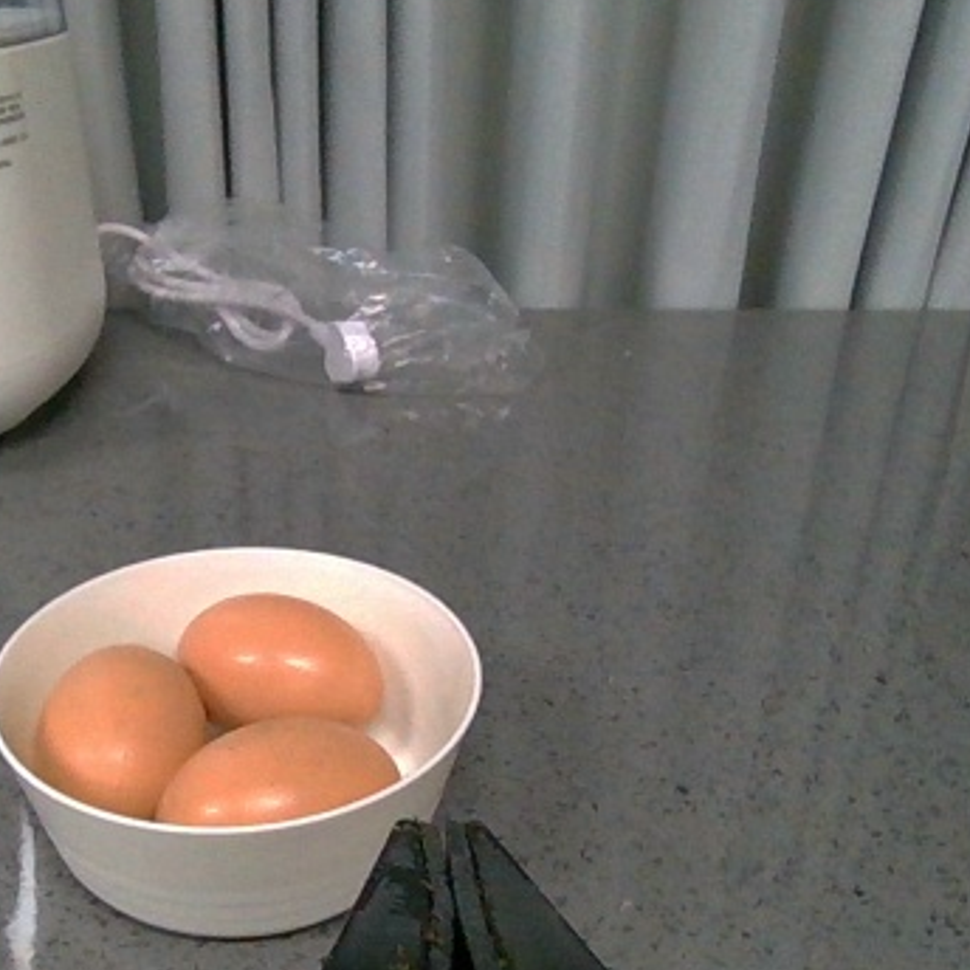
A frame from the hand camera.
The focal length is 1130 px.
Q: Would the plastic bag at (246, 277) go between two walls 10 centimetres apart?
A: Yes.
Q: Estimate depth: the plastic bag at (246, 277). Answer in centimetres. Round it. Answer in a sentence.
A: Along the camera's viewing axis, the plastic bag at (246, 277) is 63 centimetres out.
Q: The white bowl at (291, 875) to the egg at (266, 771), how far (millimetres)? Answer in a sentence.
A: The segment joining the white bowl at (291, 875) and the egg at (266, 771) has a length of 23 millimetres.
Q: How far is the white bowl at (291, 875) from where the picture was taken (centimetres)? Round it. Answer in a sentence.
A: From the lens, the white bowl at (291, 875) is about 24 centimetres away.
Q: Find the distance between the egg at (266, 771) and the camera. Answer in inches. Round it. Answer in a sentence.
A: The distance between the lens and the egg at (266, 771) is 10 inches.
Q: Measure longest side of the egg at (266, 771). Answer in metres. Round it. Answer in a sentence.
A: Judging from the image, the egg at (266, 771) is about 0.05 metres long.
